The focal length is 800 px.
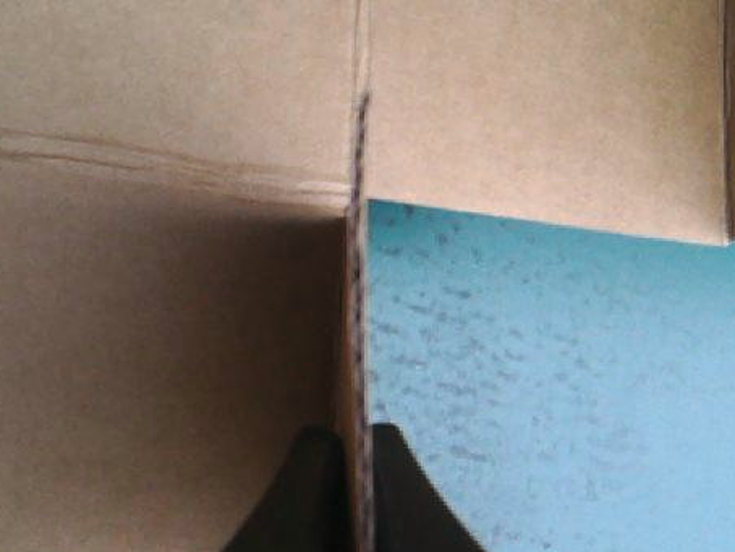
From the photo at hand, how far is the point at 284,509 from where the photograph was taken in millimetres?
92

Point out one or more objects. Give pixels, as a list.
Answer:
- box [65,329]

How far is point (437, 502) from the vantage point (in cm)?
9.6

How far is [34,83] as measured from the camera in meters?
0.176

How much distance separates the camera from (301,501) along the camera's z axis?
0.308 feet

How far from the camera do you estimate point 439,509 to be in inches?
3.69
